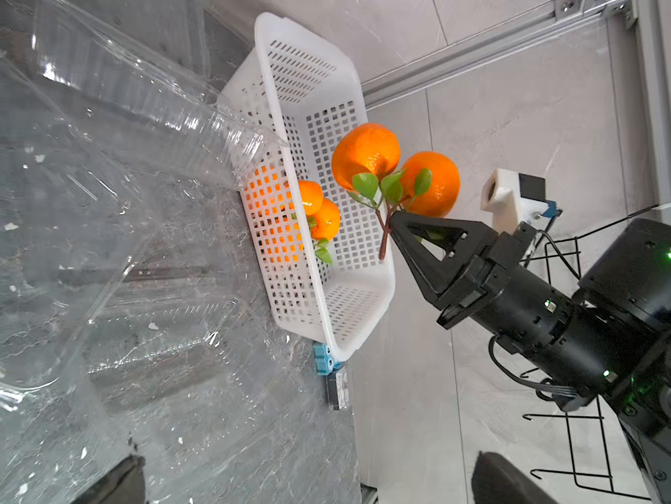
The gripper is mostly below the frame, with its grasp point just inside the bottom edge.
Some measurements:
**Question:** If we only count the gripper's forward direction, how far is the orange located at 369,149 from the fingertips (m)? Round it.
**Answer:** approximately 0.26 meters

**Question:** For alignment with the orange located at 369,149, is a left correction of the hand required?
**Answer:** no

